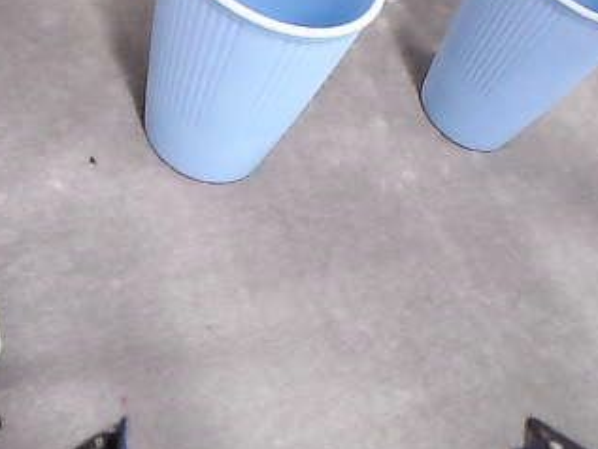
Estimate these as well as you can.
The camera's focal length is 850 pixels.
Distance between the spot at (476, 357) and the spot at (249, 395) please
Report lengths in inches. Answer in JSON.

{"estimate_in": 4.4}

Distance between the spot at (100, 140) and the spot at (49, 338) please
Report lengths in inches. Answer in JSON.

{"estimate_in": 3.8}

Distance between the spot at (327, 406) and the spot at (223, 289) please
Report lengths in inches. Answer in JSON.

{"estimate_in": 2.5}

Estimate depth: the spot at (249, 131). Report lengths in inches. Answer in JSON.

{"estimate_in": 13.7}

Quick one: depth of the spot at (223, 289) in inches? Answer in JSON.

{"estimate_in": 13.9}

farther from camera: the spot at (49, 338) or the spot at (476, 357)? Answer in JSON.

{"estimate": "spot at (476, 357)"}

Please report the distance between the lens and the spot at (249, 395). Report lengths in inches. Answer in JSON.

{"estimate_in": 13.0}

